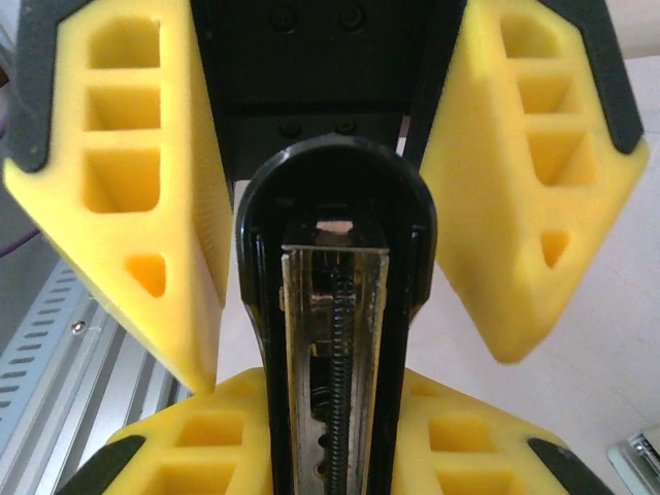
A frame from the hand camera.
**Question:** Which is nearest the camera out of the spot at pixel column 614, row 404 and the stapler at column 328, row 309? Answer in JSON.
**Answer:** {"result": "stapler at column 328, row 309"}

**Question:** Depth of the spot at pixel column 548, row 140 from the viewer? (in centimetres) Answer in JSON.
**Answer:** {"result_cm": 6.6}

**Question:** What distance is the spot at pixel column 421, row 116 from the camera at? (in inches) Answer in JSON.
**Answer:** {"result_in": 4.1}

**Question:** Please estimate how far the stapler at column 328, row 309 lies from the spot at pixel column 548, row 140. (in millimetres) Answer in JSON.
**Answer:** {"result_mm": 47}

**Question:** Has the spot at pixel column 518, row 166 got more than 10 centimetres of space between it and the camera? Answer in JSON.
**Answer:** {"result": false}

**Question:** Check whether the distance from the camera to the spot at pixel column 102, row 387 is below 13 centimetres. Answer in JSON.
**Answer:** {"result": false}

